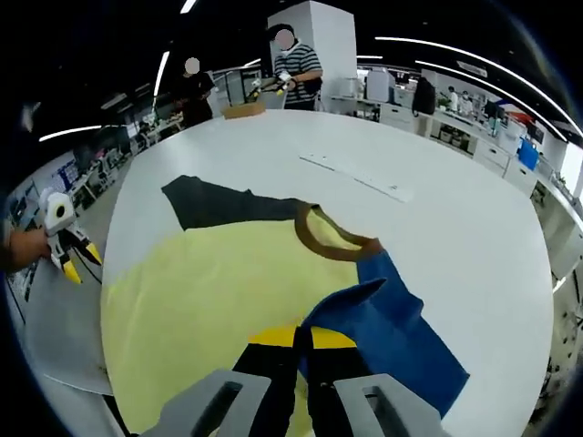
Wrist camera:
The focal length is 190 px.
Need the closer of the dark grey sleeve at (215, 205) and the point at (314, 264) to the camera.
point at (314, 264)
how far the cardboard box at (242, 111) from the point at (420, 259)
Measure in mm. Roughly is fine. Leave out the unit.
1370
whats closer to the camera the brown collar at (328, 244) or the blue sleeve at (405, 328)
blue sleeve
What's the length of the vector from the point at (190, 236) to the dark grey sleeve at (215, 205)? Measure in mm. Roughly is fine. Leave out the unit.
91
